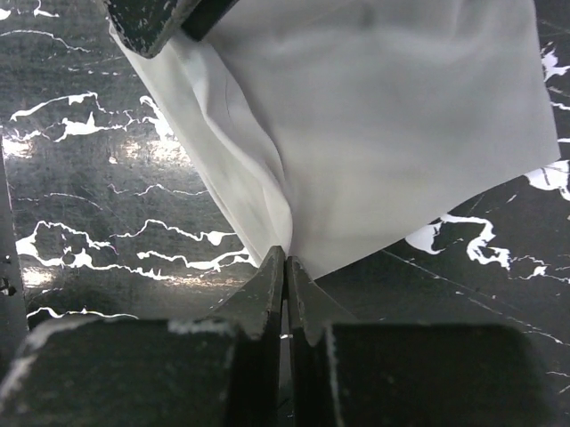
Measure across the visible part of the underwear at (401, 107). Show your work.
Actual size ≈ 15.5 cm
Edges: (192, 161), (542, 71)
Size in the image = √((542 − 192)² + (161 − 71)²) = 361 px
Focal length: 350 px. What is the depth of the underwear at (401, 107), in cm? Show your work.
Depth = focal length × actual size / size in the image = 350 × 15.5 / 361 = 15.0 cm
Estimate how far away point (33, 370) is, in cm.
3.0
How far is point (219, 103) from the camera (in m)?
0.144
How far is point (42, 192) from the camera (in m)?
0.168
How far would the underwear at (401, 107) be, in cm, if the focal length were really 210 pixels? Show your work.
Depth = focal length × actual size / size in the image = 210 × 15.5 / 361 = 9.0 cm
